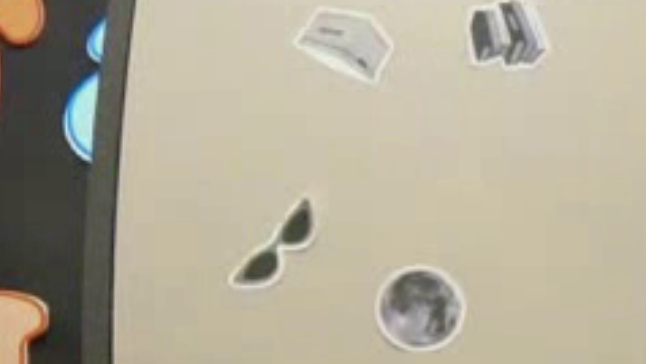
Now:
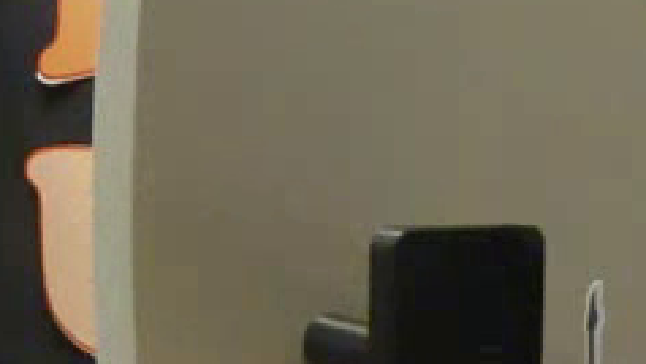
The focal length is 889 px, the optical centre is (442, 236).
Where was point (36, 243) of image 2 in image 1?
out of view
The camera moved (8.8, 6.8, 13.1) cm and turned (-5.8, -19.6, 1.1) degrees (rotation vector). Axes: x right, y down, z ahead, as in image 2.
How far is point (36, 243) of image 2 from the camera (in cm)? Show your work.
In image 1: out of view, so can't triangulate
Depth ≈ 100.3 cm
